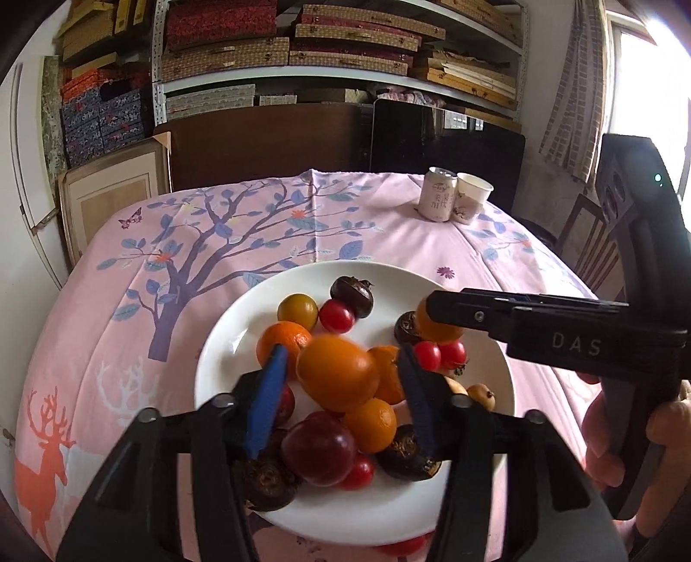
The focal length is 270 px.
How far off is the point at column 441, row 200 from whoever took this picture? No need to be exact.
Measured from the camera, the point at column 441, row 200 is 43 cm away.
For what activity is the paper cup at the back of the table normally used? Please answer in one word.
Drinking
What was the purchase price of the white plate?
Cannot be determined from the photo
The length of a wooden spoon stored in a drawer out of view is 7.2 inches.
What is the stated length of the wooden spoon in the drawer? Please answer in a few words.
7.2 inches
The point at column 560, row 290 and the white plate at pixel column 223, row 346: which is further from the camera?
Ranking the point at column 560, row 290 and the white plate at pixel column 223, row 346 by depth, the farther comes out as the point at column 560, row 290.
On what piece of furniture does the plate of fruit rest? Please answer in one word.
Table
